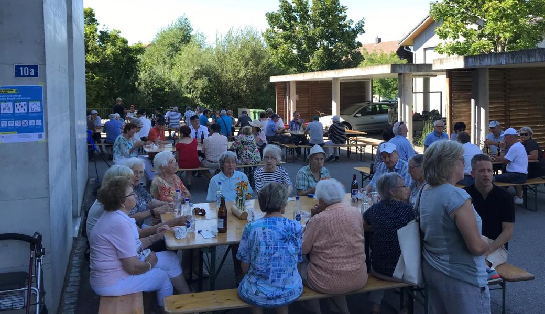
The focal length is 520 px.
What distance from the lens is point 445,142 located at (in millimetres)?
3109

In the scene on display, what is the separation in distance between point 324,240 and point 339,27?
112 ft

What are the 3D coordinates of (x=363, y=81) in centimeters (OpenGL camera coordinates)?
(457, 376, -2609)

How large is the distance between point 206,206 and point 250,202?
1.62ft

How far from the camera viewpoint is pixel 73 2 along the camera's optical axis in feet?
28.1

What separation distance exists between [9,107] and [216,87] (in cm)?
3116

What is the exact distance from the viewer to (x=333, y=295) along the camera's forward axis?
13.0ft

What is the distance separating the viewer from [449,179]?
10.1 feet

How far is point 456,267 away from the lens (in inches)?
121

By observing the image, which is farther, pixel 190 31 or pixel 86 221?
pixel 190 31

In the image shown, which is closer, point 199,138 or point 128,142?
point 128,142

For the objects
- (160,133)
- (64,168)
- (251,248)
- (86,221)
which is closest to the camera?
(251,248)

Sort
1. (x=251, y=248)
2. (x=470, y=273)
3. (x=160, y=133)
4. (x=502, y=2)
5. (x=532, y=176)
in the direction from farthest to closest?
(x=502, y=2) → (x=160, y=133) → (x=532, y=176) → (x=251, y=248) → (x=470, y=273)

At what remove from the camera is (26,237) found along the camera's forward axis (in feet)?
13.3

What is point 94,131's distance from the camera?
15961mm

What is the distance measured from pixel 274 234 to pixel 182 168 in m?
6.43

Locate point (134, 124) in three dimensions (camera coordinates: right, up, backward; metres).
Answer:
(-2.52, 0.59, -9.52)

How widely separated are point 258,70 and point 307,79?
503 inches

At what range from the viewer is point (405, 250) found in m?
3.29

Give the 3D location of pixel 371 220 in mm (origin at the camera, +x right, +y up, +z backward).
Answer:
(805, -512, -4230)

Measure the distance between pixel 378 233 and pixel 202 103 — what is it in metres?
31.2

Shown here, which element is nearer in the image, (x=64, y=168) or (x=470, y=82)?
(x=64, y=168)

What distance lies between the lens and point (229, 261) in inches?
240
